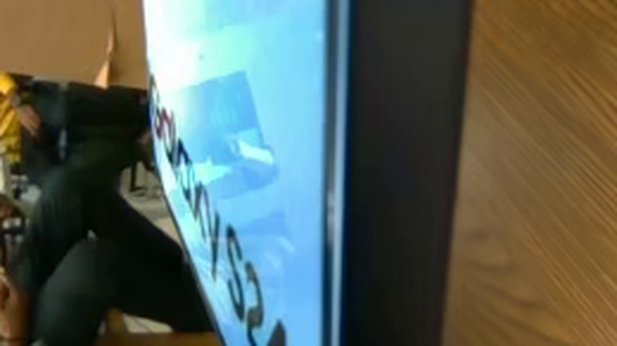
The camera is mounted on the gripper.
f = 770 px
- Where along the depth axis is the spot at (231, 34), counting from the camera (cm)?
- The depth is 6.2 centimeters.
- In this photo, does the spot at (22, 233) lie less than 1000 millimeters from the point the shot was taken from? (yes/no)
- no
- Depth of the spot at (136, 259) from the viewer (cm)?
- It's about 221.9 centimeters away.
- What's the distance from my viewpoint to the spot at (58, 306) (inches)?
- 79.3 inches, roughly.
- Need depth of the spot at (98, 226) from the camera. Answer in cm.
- Roughly 227.9 centimeters from the viewpoint.
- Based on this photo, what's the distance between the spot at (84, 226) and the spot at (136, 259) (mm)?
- approx 187 millimeters
